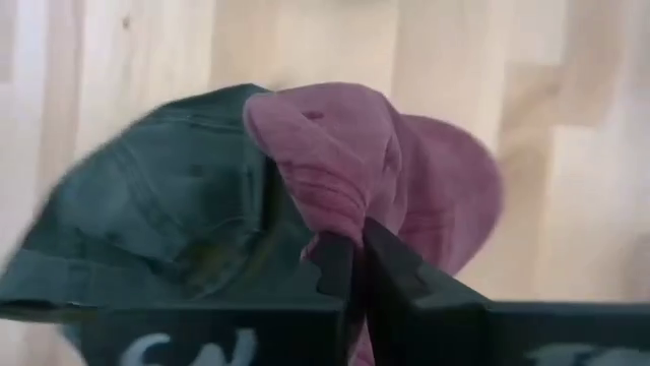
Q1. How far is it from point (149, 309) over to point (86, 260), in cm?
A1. Approx. 25.3 cm.

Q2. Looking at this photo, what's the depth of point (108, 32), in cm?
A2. Approx. 24.1 cm.

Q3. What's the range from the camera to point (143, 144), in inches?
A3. Approx. 9.5 in.

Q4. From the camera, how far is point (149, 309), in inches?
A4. Approx. 1.4 in.

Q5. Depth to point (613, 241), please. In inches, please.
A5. Approx. 10.8 in.

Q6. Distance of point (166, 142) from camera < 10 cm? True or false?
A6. False.

